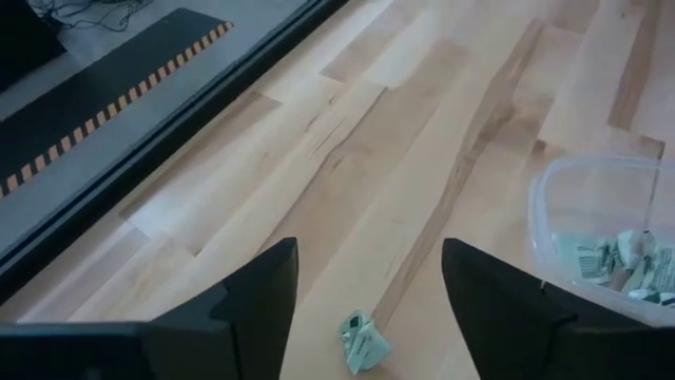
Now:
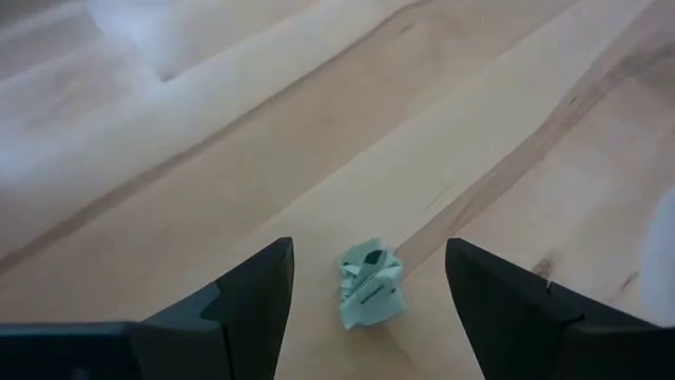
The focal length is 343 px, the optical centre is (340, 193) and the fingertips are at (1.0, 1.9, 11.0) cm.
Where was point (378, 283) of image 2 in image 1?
[362, 337]
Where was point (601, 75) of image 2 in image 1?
[470, 148]
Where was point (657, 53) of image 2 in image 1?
[500, 119]
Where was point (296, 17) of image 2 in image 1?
[265, 181]
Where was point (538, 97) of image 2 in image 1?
[435, 177]
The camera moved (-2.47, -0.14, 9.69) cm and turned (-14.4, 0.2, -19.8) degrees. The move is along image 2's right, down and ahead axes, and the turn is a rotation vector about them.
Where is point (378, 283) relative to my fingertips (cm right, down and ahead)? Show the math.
Match in image 1: (362, 337)
Lens distortion: small
Without the rotation = (362, 337) rotated by (14.4, -0.2, 19.8) degrees = (327, 244)
Disparity in x = 327 − 378 = -51 px
Pixels from centre = 327 − 340 = -13 px
Depth = (focal length × move right − pixels from centre × move ahead) / disparity = (343 × (-2.47) − (-13) × 9.69) / (-51) = (-847.21 − (-125.97)) / (-51) = -721.24 / (-51) = 14.1 cm
Right of the camera = (x − centre x) × depth / focal length = (378 − 340) × 14.1 / 343 = 1.6 cm
Down from the camera = (y − centre y) × depth / focal length = (283 − 193) × 14.1 / 343 = 3.7 cm
Offset = (right, down, depth) − fingertips = (1.6, 3.7, 14.1) − (1.0, 1.9, 11.0) = (0.6, 1.8, 3.1) cm
Between the fingers? no
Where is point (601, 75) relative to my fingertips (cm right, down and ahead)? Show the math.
Match in image 1: (470, 148)
Lens distortion: small
Without the rotation = (470, 148) rotated by (14.4, -0.2, 19.8) degrees = (498, 108)
Disparity in x = 498 − 601 = -103 px
Pixels from centre = 498 − 340 = 158 px
Depth = (focal length × move right − pixels from centre × move ahead) / disparity = (343 × (-2.47) − 158 × 9.69) / (-103) = (-847.21 − 1531.02) / (-103) = -2378.23 / (-103) = 23.1 cm
Right of the camera ≈ 17.9 cm
Down from the camera ≈ -8.1 cm
Offset = (right, down, depth) − fingertips = (17.9, -8.1, 23.1) − (1.0, 1.9, 11.0) = (16.9, -10.0, 12.1) cm
Between the fingers? no
